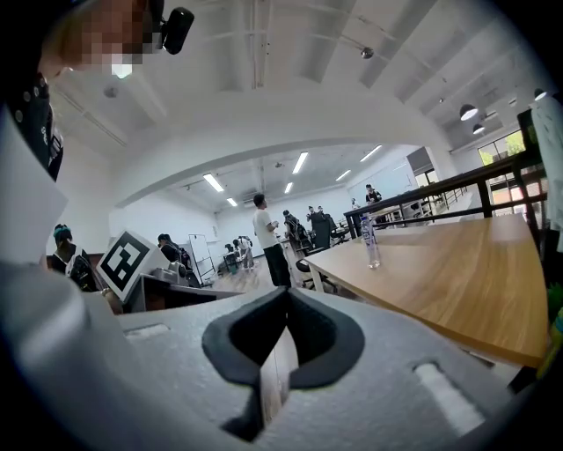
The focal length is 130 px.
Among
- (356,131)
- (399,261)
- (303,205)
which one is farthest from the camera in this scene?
(303,205)

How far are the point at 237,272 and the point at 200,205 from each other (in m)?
3.178

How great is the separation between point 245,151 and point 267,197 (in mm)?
3996

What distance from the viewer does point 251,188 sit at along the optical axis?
555.8 cm

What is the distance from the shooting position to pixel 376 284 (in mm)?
390

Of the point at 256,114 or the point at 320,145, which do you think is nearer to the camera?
the point at 256,114

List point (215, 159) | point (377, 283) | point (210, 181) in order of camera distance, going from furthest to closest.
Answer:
point (210, 181) > point (215, 159) > point (377, 283)

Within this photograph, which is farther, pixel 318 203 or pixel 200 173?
pixel 318 203

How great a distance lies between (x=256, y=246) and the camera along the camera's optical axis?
5.689m

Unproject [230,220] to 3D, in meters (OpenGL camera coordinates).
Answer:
(-2.333, 0.104, -5.698)

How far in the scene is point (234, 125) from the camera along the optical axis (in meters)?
1.665

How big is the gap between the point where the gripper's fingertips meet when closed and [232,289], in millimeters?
3613

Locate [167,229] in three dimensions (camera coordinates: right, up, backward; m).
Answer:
(-3.126, -0.175, -2.937)

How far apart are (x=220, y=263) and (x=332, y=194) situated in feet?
19.671

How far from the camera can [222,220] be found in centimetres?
562.1

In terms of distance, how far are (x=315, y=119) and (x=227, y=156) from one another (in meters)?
1.527

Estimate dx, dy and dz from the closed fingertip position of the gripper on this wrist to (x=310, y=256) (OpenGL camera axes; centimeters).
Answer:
(23.7, -23.9, -101.3)

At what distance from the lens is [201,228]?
16.098 feet

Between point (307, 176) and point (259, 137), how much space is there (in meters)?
4.075

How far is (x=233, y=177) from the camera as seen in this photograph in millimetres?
4446

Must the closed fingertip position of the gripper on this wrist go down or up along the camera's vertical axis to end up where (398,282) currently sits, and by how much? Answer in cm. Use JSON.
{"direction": "down", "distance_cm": 14.5}

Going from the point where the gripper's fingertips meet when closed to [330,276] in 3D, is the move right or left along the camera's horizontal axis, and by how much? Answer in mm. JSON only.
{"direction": "right", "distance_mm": 255}

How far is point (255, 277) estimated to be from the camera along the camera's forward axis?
3.683 metres

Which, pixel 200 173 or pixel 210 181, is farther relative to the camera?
pixel 210 181

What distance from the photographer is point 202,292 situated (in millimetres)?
117

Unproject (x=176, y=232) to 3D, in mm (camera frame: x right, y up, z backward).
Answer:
(-3134, -267, -3294)

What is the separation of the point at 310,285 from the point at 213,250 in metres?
4.799
